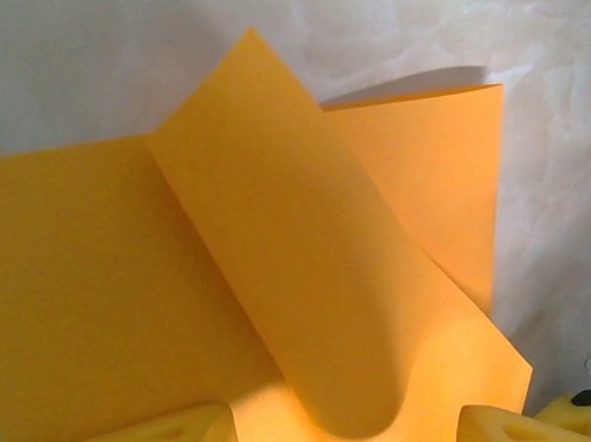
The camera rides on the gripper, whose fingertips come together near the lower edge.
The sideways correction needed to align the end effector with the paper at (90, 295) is 0.03 meters to the left.
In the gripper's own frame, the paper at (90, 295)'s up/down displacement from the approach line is 0.03 meters up.
